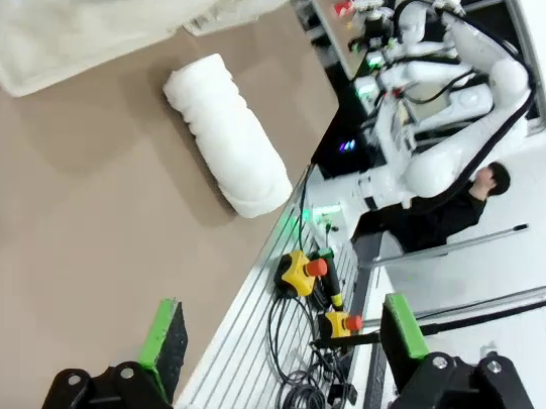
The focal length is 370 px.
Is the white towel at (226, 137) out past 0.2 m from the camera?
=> yes
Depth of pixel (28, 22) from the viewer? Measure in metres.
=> 0.21 m
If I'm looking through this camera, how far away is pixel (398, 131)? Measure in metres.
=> 2.46 m
